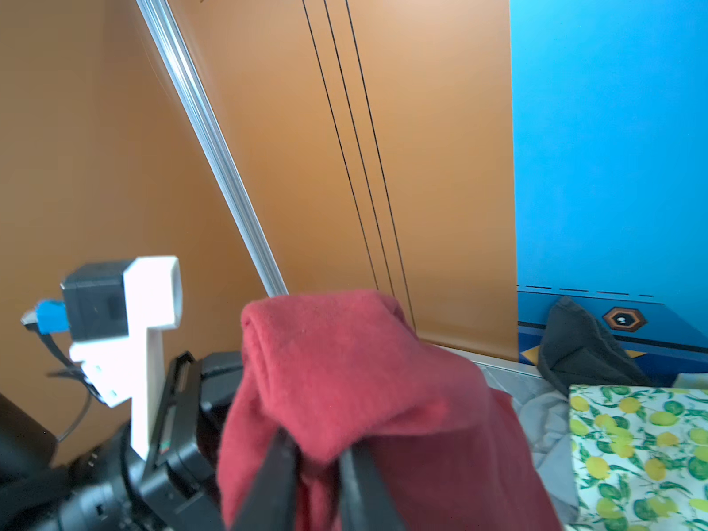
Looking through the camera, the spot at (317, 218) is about 69.1 cm away.
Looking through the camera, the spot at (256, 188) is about 73.3 cm away.
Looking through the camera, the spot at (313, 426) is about 7.3 cm away.
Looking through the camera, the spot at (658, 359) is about 51.8 cm away.
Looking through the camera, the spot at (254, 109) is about 61.0 cm away.
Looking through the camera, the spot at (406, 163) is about 52.9 cm away.
